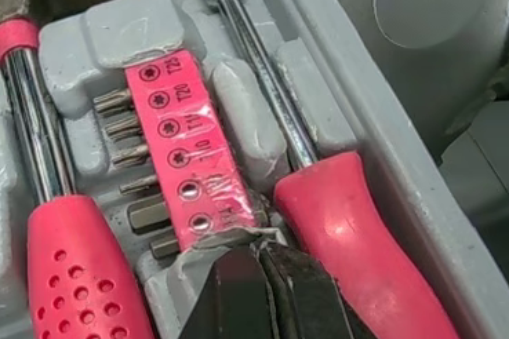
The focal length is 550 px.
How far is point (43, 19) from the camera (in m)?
0.13
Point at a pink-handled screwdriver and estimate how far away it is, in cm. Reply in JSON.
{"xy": [377, 273], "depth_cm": 8.9}
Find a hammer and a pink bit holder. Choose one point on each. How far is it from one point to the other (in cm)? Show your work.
Hammer: pixel (31, 150), depth ≈ 11.0 cm
Pink bit holder: pixel (182, 145), depth ≈ 10.3 cm
Gap across the image ≈ 3.1 cm
Depth gap = 11.0 - 10.3 = 0.7 cm
Total distance = √(gap across the image² + depth gap²) = √(3.1² + 0.7²) = 3.2 cm
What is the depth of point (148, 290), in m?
0.10
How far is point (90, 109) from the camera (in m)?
0.12
